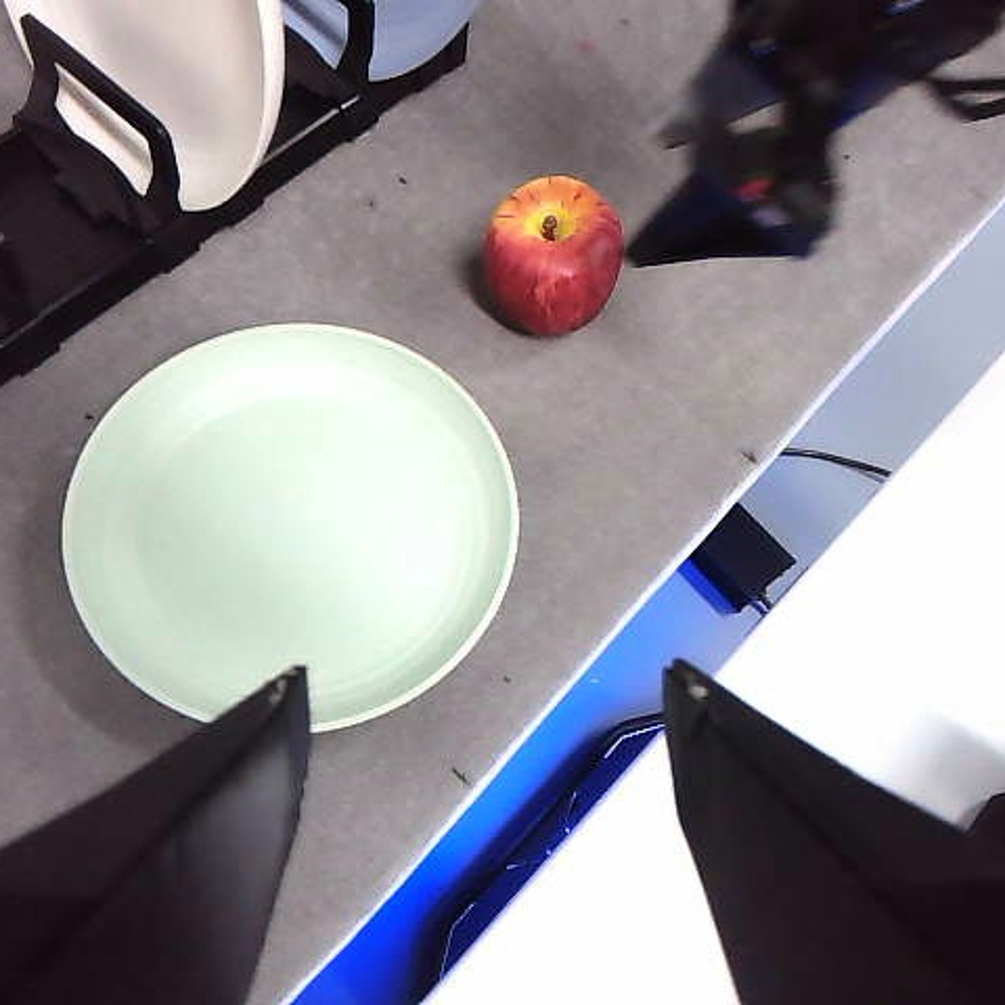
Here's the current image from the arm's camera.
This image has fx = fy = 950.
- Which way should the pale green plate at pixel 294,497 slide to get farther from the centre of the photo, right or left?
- Left.
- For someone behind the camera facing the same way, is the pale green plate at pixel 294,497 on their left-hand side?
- Yes.
